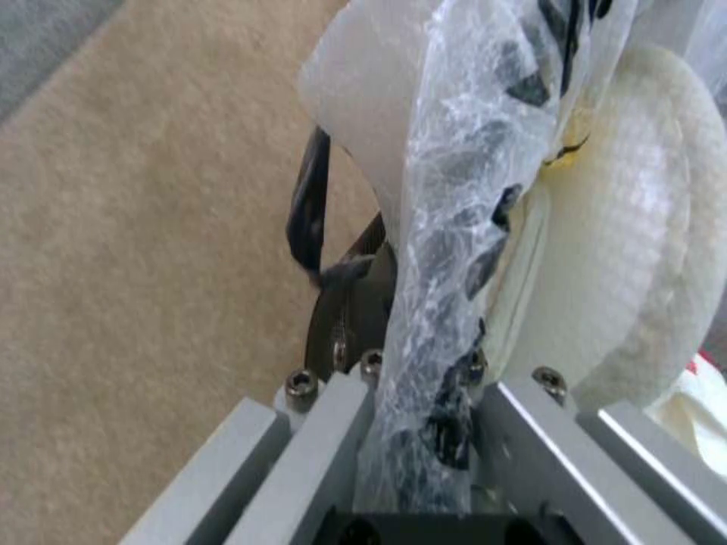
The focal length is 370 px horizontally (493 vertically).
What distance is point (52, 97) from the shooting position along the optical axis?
14.54 inches

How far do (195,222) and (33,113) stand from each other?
0.576 feet

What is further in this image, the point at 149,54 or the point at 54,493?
the point at 149,54

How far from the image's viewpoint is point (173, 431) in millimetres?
308

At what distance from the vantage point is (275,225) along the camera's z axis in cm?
39.2

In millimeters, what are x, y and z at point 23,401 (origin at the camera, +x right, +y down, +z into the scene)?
(-265, 74, 286)

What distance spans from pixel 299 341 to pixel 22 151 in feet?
0.962

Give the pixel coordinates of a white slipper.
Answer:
(636, 225)

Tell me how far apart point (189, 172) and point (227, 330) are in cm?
13.6

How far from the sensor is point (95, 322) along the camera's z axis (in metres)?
0.316

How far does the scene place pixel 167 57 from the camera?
42.0cm

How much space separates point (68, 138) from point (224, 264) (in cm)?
18.0

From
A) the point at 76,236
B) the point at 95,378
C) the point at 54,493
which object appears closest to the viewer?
the point at 54,493

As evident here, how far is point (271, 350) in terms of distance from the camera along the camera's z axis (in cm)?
35.1

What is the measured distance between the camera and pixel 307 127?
441 millimetres

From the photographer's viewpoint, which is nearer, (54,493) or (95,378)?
(54,493)

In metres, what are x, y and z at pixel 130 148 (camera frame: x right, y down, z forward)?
(-0.237, -0.097, 0.374)

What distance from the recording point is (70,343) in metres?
0.307
